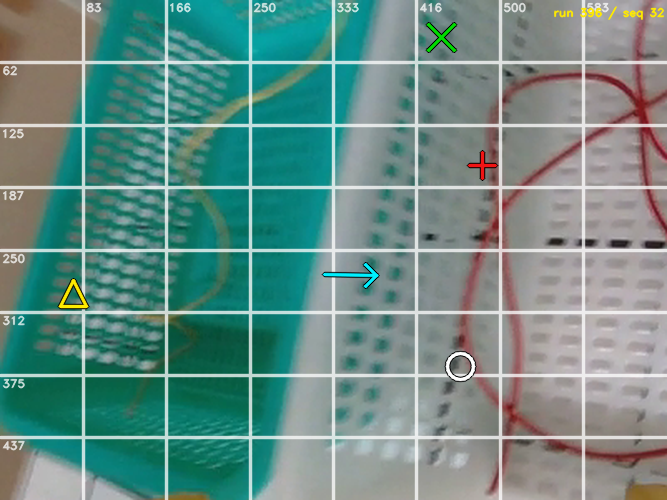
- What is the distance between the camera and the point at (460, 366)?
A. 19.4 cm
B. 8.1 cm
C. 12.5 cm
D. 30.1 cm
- D
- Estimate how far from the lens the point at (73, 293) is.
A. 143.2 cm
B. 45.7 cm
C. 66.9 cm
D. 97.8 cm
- B
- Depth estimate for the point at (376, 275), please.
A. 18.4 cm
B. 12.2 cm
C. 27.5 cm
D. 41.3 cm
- C
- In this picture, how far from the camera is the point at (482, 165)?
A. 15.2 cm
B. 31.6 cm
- B
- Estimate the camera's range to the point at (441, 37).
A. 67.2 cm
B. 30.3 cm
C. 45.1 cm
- B
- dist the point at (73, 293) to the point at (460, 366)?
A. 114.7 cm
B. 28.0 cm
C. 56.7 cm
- B
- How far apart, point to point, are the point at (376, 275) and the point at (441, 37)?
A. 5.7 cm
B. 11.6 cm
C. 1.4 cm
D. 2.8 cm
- B
